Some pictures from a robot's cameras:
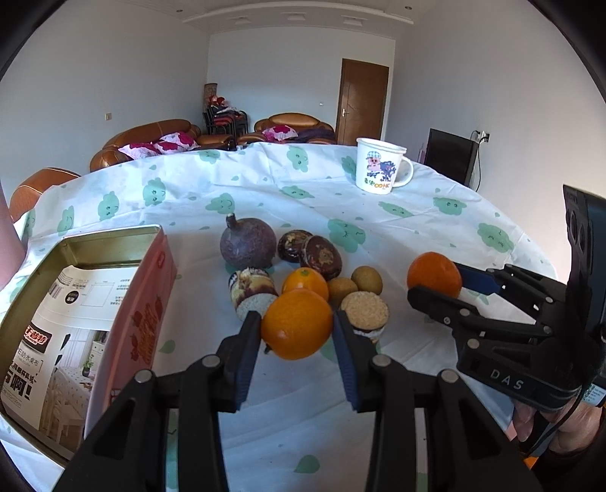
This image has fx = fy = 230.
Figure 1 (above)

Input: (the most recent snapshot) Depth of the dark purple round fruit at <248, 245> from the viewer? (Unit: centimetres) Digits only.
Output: 18.4
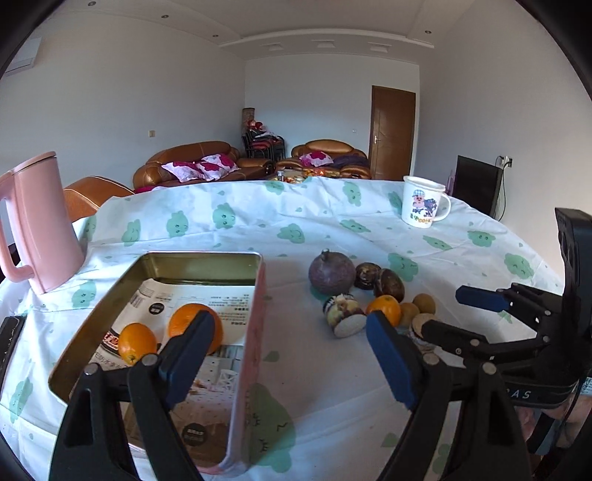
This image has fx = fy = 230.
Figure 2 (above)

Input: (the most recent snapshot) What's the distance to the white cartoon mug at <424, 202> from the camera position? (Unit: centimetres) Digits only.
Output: 39.8
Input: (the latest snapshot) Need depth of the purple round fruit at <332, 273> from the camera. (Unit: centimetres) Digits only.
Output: 22.3
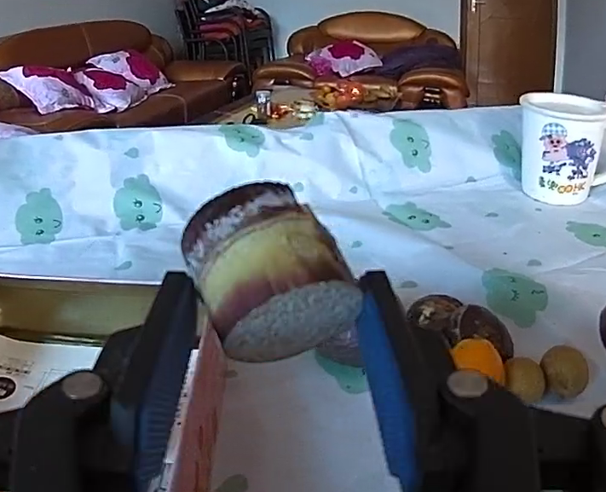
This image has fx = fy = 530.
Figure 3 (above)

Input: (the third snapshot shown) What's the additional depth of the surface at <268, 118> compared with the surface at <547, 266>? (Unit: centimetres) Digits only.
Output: 172.9
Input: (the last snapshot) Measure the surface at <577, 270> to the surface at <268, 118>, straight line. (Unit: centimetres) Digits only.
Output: 185.5
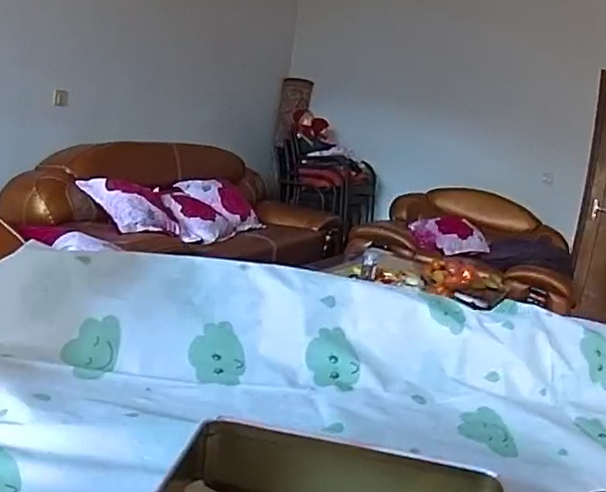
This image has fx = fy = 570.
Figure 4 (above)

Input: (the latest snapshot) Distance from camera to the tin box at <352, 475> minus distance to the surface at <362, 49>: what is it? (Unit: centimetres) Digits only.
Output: -444.5
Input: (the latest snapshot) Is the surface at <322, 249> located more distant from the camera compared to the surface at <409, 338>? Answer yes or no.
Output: yes
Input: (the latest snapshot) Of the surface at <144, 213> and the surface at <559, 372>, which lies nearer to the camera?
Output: surface at <559, 372>
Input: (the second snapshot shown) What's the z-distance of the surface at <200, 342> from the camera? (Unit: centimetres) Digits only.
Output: 8.9
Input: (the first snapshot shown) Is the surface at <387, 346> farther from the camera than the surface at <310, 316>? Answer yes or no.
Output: yes
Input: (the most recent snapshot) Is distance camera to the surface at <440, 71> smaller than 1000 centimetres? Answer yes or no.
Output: yes
